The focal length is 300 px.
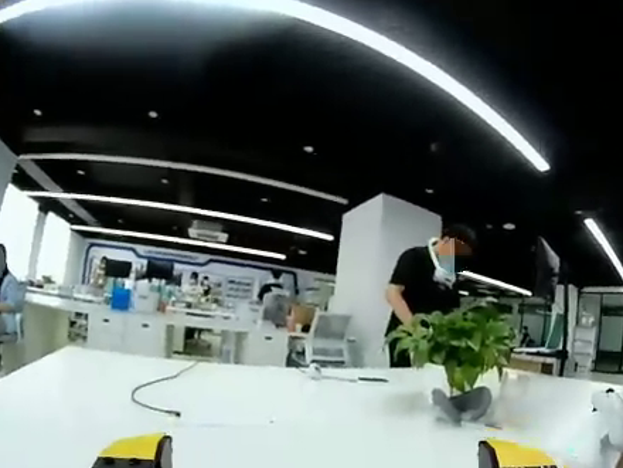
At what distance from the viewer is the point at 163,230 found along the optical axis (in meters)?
5.495

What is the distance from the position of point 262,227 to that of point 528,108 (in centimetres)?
466.0

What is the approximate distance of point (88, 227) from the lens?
4927mm

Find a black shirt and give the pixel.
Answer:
(421, 288)

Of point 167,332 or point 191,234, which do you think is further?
point 191,234

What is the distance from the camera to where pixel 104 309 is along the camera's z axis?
7.042 feet

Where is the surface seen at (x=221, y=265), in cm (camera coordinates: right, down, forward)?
(-170.7, 56.1, 548.7)

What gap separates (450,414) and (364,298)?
9.486 ft

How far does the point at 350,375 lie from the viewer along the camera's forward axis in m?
1.098

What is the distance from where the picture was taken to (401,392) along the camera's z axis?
34.36 inches

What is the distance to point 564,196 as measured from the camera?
8.537 ft

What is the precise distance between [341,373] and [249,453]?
2.564 feet

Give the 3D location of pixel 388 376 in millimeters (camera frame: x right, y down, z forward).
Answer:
(323, 588, 1119)

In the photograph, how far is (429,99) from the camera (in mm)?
2200

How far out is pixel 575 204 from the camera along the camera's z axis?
103.06 inches

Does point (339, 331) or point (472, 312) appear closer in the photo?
point (472, 312)

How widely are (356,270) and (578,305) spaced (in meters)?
4.717

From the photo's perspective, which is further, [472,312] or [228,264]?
[228,264]
